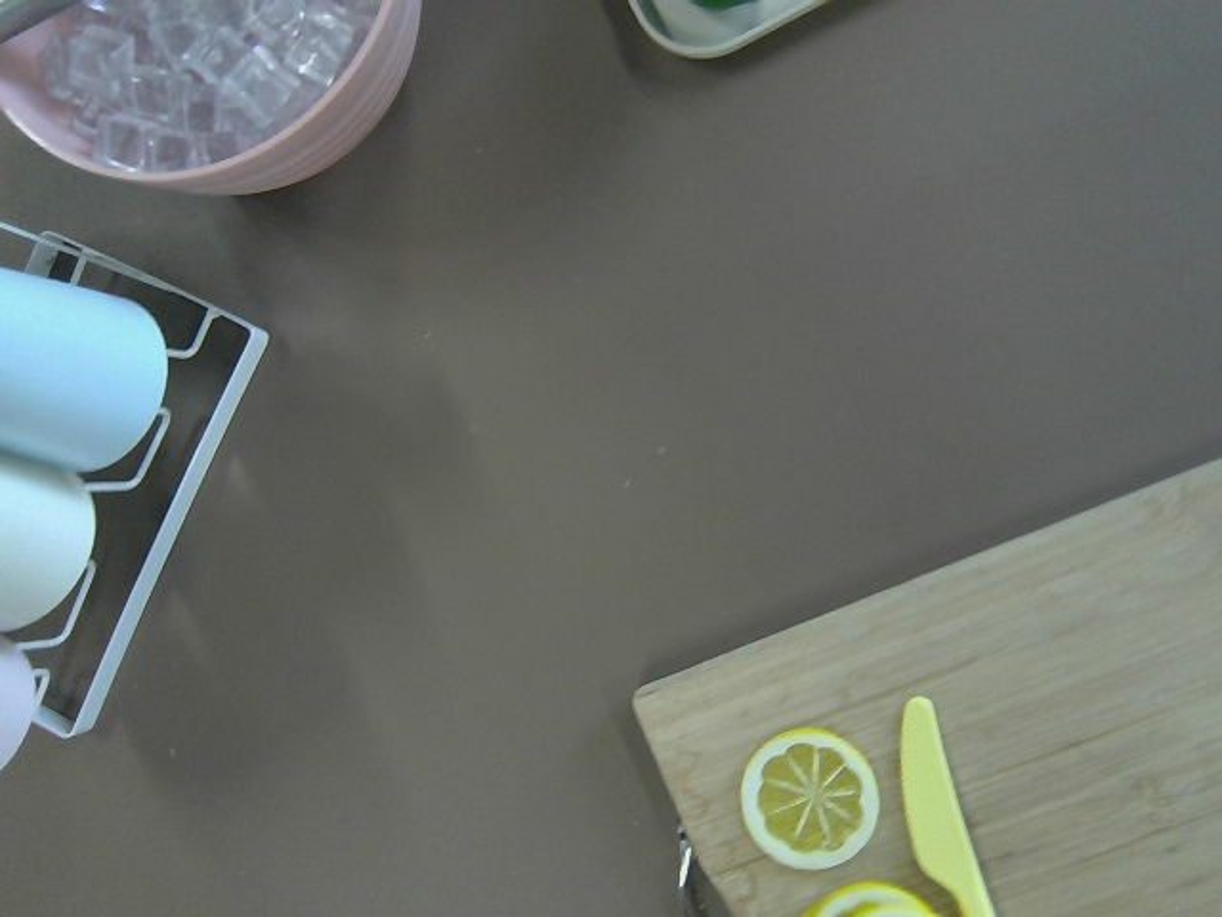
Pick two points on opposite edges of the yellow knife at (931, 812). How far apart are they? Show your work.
Physical size ≈ 2.2 cm
Edge pixels: (907, 820), (959, 805)
Size in pixels = √((959 − 907)² + (820 − 805)²) = 54 px
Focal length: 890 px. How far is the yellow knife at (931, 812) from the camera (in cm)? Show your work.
Distance from the camera = focal length × physical size ÷ size in pixels = 890 × 2.2 ÷ 54 = 36.3 cm
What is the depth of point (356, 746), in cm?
42.5
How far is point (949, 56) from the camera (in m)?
0.405
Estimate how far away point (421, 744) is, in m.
0.421
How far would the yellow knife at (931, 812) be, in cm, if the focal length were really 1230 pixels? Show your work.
Distance from the camera = focal length × physical size ÷ size in pixels = 1230 × 2.2 ÷ 54 = 50.1 cm
